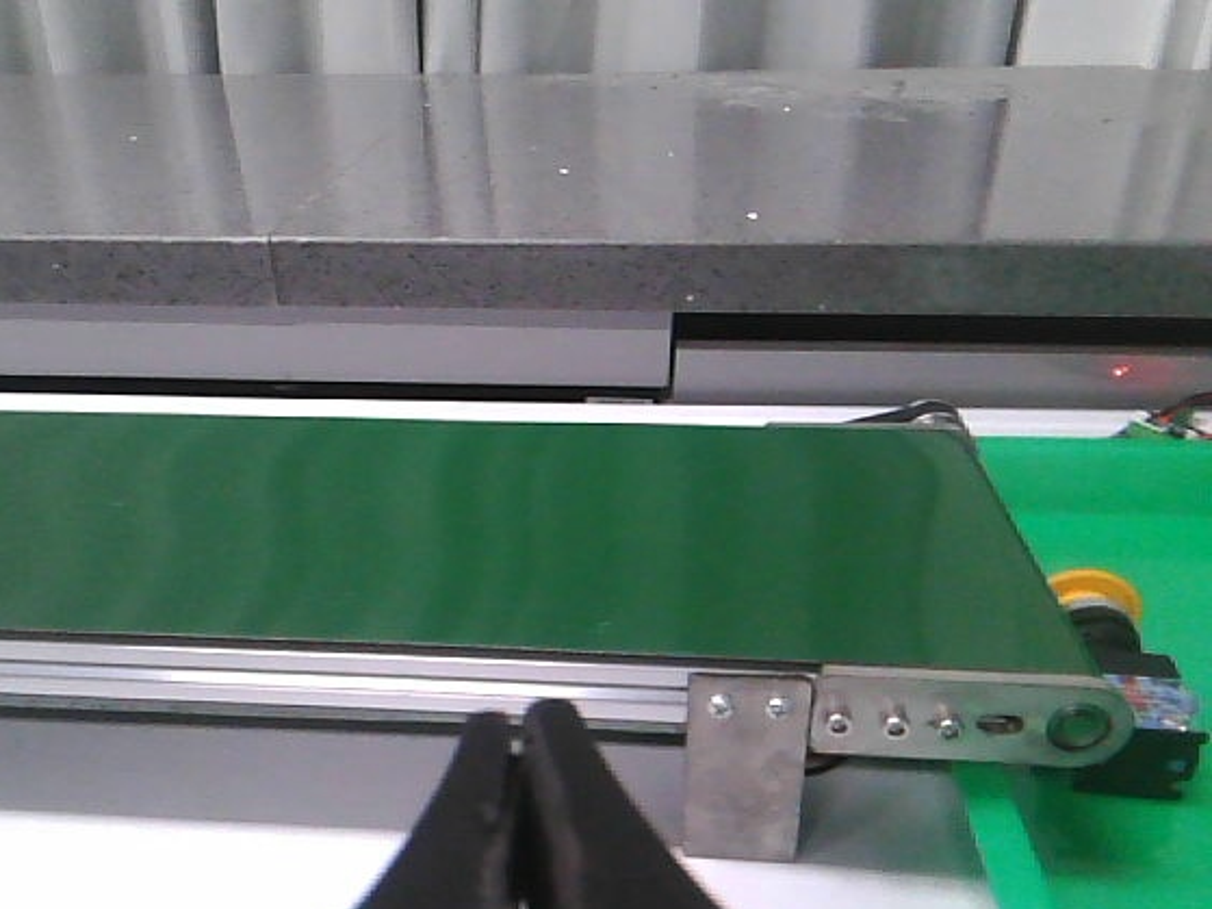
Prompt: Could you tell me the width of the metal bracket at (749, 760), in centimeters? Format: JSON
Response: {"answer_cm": 3.3}

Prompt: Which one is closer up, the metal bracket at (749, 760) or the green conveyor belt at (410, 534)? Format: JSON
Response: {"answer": "metal bracket"}

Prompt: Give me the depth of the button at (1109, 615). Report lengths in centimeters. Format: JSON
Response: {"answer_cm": 36.4}

